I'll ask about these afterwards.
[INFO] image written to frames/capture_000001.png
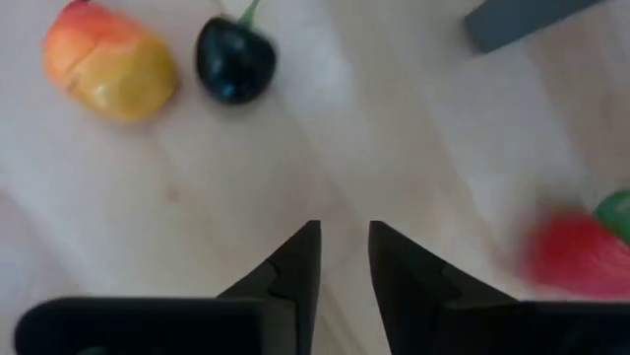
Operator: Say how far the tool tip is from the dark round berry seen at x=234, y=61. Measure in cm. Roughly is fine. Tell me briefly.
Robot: Roughly 7 cm.
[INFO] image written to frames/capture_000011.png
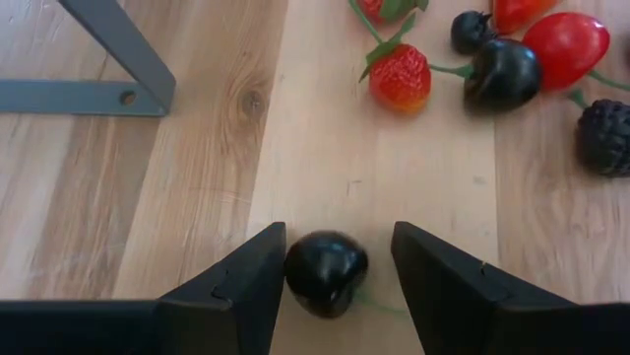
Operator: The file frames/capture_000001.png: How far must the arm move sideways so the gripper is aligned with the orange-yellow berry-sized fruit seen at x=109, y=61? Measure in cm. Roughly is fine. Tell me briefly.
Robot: Approximately 6 cm to the left.
